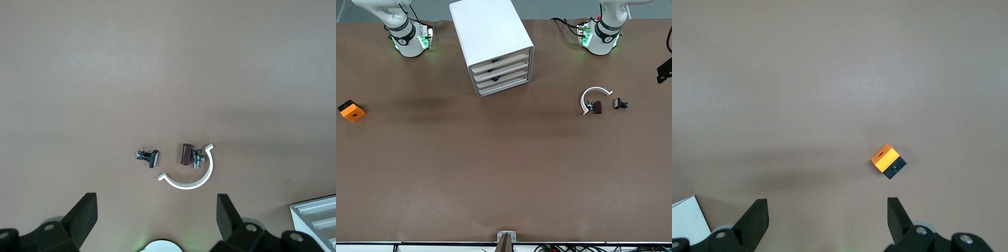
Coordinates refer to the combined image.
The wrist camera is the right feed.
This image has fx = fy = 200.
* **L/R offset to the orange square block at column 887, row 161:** right 14.8 cm
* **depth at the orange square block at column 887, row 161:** 58.6 cm
